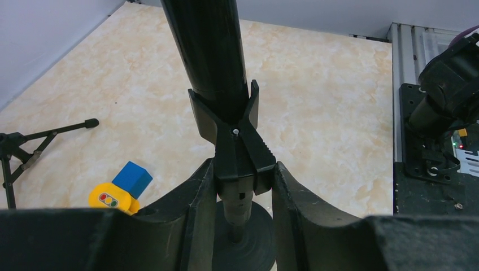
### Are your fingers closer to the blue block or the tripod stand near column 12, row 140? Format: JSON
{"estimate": "blue block"}

